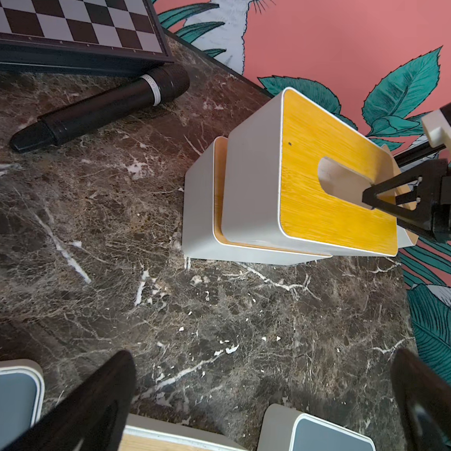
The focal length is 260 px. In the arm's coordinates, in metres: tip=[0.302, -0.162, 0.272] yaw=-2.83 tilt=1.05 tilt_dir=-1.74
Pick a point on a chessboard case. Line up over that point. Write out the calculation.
Chessboard case: at (38, 29)
Where the gripper would land: (106, 345)
Offset right in the picture ~ -0.135 m
Offset up in the picture ~ 0.296 m
Picture right, in the arm's axes = (cos(yaw), sin(yaw)) = (cos(-2.83), sin(-2.83)) = (-0.952, -0.307)
Picture up, in the arm's axes = (-sin(yaw), cos(yaw)) = (0.307, -0.952)
Move = offset right * picture right + offset up * picture up = -0.135 * (-0.952, -0.307) + 0.296 * (0.307, -0.952) = (0.219, -0.240) m
New position = tip + move = (0.302, -0.162) + (0.219, -0.240) = (0.521, -0.402) m
Length of the move = sqrt(0.219**2 + (-0.240)**2) = 0.325 m
Lined up before moving (within 0.02 m)? 0.325 >= 0.02, so no
